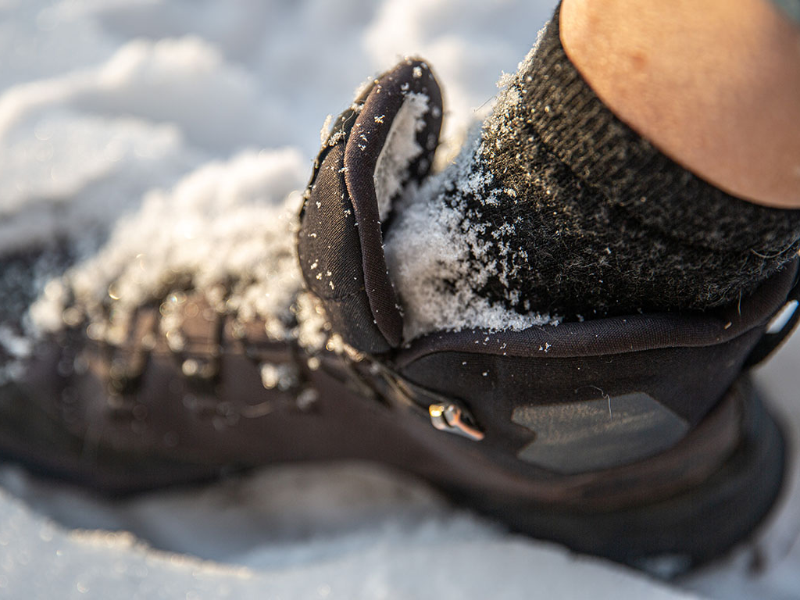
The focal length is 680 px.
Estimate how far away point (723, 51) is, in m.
0.156
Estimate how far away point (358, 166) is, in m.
0.206
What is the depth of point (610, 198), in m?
0.182
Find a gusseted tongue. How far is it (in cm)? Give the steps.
Pixel: (366, 200)
Edge pixels: (337, 332), (401, 62)
Apparent size = sqrt((401 - 337)^2 + (332 - 62)^2) = 277 px
Physical size: about 8.8 cm
Distance = focal length * physical size / apparent size = 680 * 8.8 / 277 = 21.6 cm
